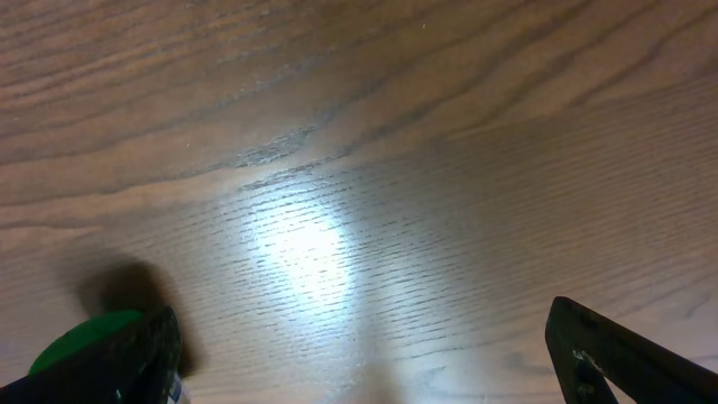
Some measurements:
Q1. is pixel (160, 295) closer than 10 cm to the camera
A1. no

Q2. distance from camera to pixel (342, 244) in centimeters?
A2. 23.3

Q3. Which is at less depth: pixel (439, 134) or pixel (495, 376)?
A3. pixel (439, 134)

